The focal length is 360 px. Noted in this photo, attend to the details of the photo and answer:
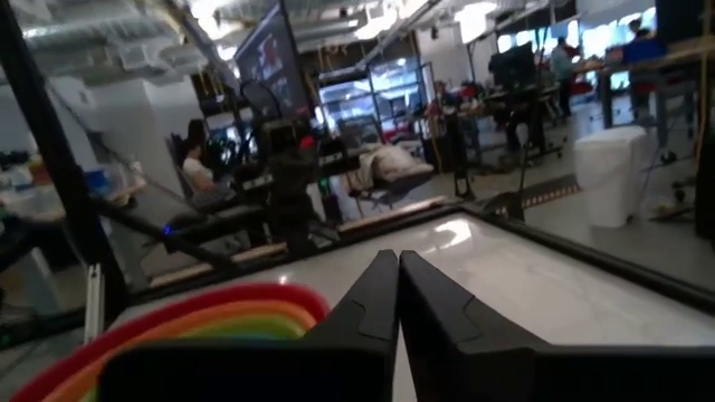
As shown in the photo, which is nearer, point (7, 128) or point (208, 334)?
point (208, 334)

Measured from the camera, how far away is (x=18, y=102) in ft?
1.91

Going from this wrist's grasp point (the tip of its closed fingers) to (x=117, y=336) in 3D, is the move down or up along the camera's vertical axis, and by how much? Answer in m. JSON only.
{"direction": "down", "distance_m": 0.114}

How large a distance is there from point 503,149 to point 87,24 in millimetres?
4192

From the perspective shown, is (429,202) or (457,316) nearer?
(457,316)

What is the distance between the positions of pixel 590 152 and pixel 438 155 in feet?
5.48

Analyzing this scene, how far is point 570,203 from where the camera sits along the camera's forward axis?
273.4cm

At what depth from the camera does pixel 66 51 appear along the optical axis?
137.49 inches

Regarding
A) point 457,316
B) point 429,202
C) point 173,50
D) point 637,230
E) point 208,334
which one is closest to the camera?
point 457,316

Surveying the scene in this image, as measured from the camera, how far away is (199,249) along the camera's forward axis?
28.71 inches

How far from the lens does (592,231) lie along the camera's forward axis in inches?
87.86

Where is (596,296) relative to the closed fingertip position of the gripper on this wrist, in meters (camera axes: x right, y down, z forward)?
(0.251, 0.085, 0.288)

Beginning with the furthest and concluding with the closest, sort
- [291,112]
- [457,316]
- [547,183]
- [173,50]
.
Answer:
[173,50] > [547,183] > [291,112] > [457,316]

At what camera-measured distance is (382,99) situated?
4571 mm

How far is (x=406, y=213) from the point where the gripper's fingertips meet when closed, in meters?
0.73

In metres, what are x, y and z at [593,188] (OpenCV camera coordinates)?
(1.453, -0.090, 2.233)

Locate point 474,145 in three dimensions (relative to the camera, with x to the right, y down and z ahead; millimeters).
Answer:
(1258, -625, 3977)

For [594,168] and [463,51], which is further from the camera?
[463,51]

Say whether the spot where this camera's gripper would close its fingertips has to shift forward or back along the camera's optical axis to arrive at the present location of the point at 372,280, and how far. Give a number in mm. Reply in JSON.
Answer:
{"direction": "back", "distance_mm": 27}

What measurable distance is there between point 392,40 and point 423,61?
0.48 m

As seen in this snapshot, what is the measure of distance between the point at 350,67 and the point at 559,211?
3.05 m

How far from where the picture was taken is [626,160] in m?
2.06

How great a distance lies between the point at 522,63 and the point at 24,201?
157.05 inches

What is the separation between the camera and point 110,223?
0.72 metres

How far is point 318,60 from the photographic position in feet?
14.70

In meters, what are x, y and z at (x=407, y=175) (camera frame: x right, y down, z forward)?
(0.325, -0.183, 2.487)

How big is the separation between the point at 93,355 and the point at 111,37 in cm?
423.0
